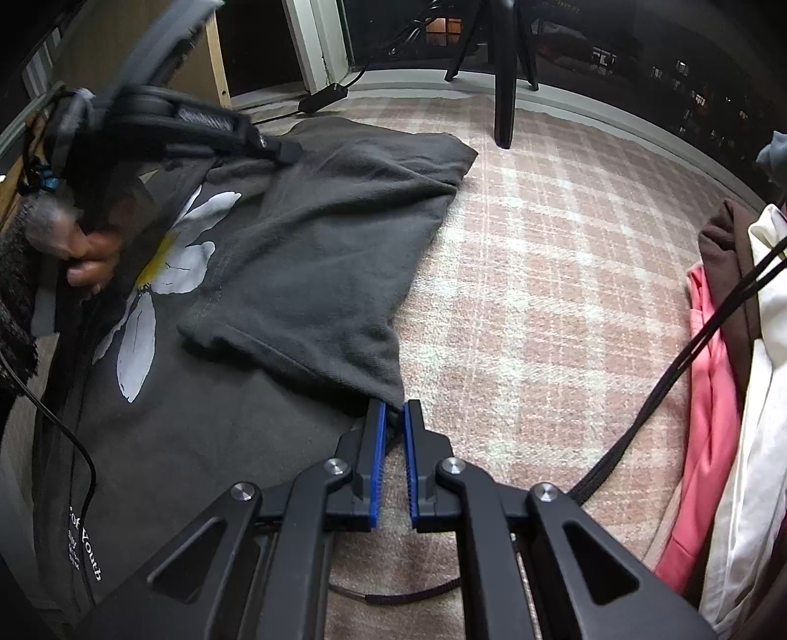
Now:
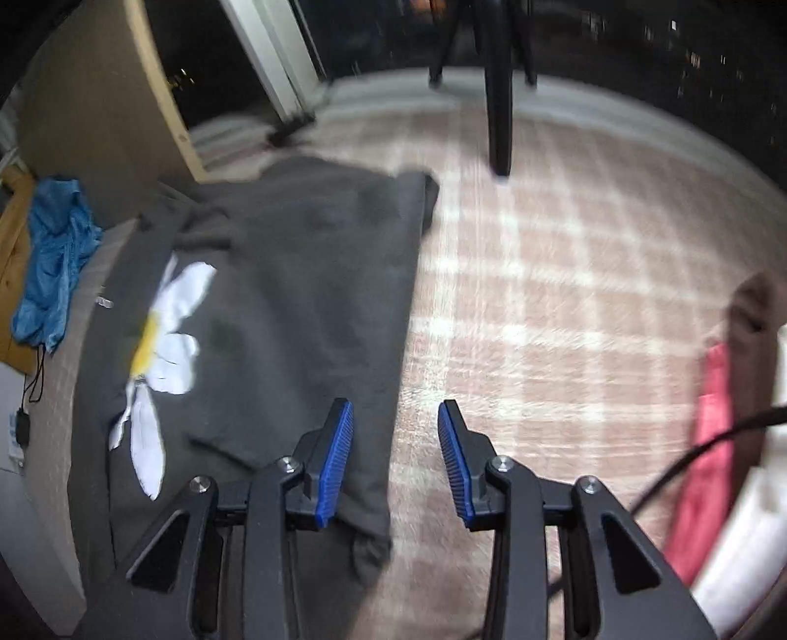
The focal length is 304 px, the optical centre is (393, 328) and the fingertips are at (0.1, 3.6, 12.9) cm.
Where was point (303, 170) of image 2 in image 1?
[336, 126]
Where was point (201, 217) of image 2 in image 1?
[234, 155]
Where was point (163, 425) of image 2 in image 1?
[159, 325]
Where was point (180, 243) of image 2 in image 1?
[208, 177]
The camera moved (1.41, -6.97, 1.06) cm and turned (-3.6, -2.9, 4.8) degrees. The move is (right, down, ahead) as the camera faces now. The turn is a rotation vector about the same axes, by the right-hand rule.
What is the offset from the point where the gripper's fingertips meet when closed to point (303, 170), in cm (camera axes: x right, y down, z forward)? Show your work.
In image 1: (336, 126)
Lens distortion: too large to triangulate
Estimated depth ≈ 22.1 cm
Right of the camera ≈ -7.5 cm
Down from the camera ≈ -13.1 cm
Offset = (right, down, depth) - fingertips = (-7.5, -13.1, 22.1) - (0.1, 3.6, 12.9) = (-7.6, -16.7, 9.2) cm
Would closing now pinch that exact spot? no
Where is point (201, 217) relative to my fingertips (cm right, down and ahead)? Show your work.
In image 1: (234, 155)
Lens distortion: too large to triangulate
Estimated depth ≈ 22.3 cm
Right of the camera ≈ -17.5 cm
Down from the camera ≈ -10.1 cm
Offset = (right, down, depth) - fingertips = (-17.5, -10.1, 22.3) - (0.1, 3.6, 12.9) = (-17.6, -13.7, 9.4) cm
Would closing now pinch that exact spot? no
